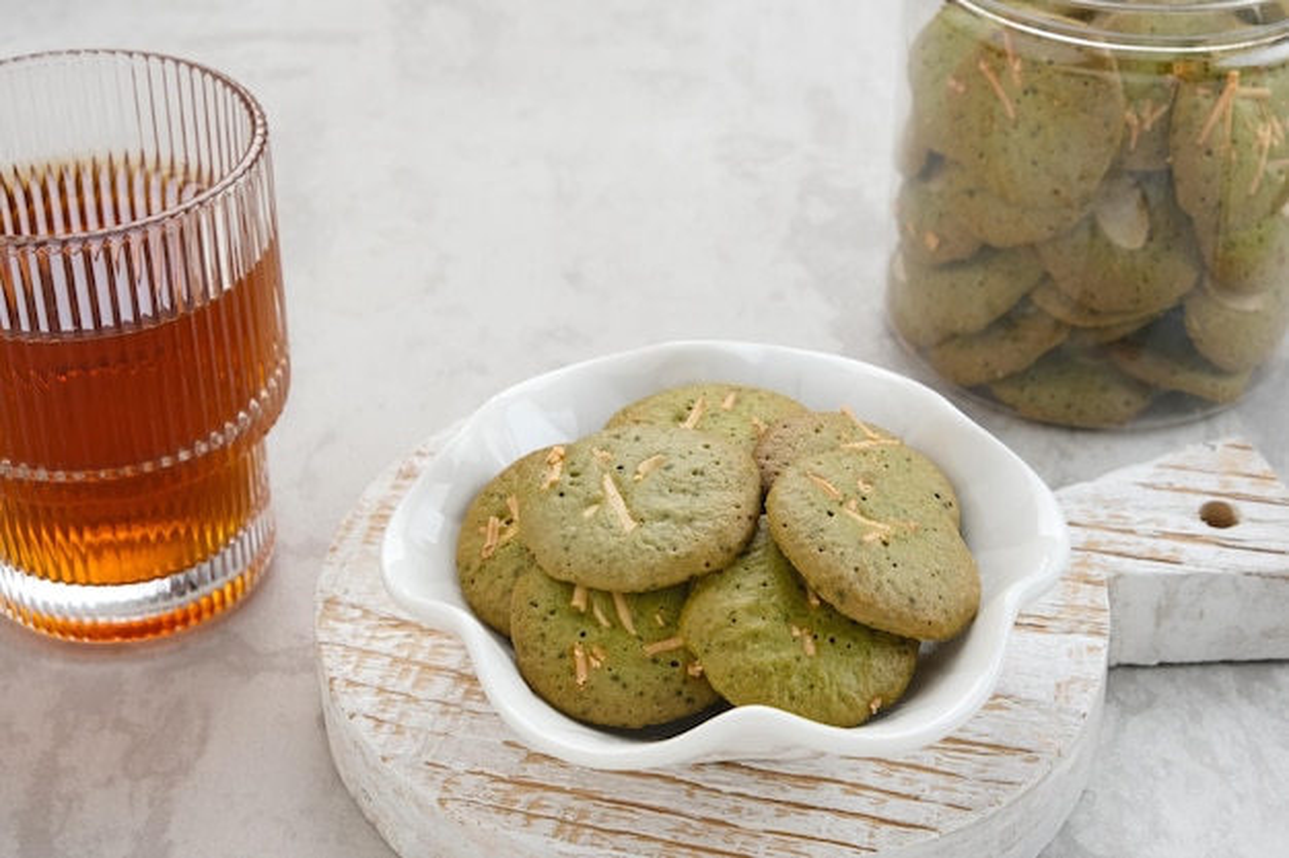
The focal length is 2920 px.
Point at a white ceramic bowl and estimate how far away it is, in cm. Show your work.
Location: (814, 379)
Opposite edges: (388, 533), (1061, 564)
Size in pixels = sqrt((1061 - 388)^2 + (564 - 533)^2) = 674 px
Real size ≈ 15.8 cm
Depth = focal length * real size / size in pixels = 2920 * 15.8 / 674 = 68.5 cm
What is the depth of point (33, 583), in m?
0.733
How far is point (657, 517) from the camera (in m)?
0.651
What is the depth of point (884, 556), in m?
0.647
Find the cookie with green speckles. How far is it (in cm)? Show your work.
Location: (639, 507)
Opposite edges: (524, 521), (760, 490)
Size in pixels = sqrt((760 - 524)^2 + (521 - 490)^2) = 238 px
Real size ≈ 5.4 cm
Depth = focal length * real size / size in pixels = 2920 * 5.4 / 238 = 66.3 cm
